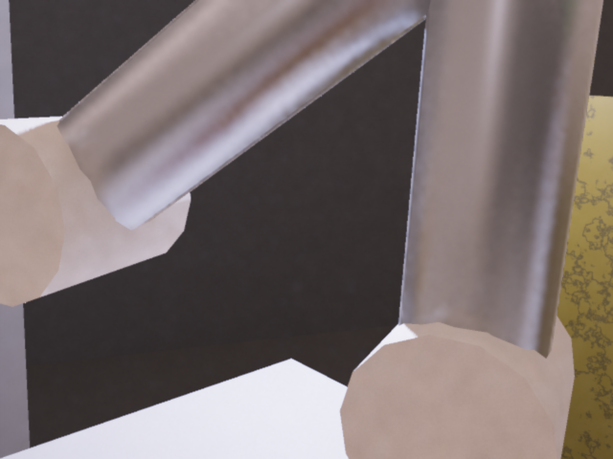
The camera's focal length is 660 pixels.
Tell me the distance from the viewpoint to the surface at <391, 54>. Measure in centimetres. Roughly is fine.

301

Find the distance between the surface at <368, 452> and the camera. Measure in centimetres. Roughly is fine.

32

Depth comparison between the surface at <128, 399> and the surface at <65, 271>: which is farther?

surface at <128, 399>

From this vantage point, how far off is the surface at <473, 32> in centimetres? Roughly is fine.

28

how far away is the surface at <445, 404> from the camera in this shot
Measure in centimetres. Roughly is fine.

30

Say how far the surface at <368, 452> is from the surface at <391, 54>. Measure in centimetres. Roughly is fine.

286

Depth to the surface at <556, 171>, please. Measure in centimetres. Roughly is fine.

29

